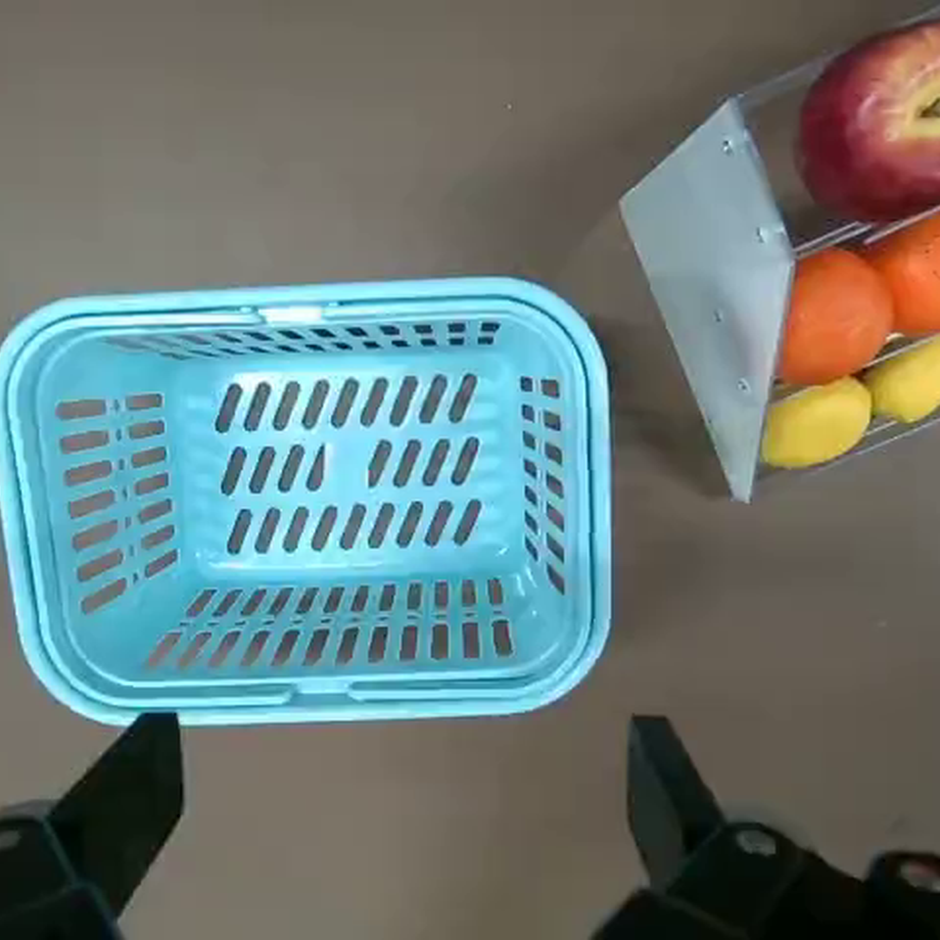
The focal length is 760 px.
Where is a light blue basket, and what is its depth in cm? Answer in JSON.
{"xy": [292, 504], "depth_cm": 58.1}
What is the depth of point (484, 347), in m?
0.548
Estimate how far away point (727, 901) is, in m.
0.084
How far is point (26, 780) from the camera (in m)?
0.617
